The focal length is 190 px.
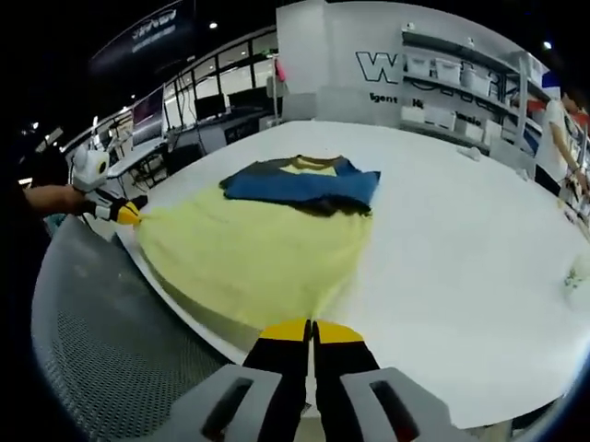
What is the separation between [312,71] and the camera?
196.6 centimetres

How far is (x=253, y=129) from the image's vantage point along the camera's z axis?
2266 mm

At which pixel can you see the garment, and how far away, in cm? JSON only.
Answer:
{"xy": [253, 244], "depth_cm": 26.6}

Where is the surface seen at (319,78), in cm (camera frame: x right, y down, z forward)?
(18.0, -201.5, 200.9)

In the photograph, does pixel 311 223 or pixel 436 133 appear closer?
pixel 311 223

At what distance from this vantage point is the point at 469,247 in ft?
0.76

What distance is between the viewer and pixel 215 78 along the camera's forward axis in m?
3.20

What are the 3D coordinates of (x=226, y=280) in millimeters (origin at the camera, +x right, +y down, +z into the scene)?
(-95, 60, 214)

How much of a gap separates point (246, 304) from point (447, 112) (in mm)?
2478

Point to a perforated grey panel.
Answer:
[101, 350]

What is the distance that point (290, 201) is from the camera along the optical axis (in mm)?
343

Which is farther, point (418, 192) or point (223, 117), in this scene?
point (223, 117)

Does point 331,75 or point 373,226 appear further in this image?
point 331,75

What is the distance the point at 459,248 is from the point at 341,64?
285.5cm

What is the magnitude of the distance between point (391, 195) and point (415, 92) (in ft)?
8.33

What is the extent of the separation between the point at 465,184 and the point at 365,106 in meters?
1.35

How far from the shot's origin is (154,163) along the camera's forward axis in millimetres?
3262

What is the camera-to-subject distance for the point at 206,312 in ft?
0.61

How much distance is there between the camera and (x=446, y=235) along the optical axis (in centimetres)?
25.8
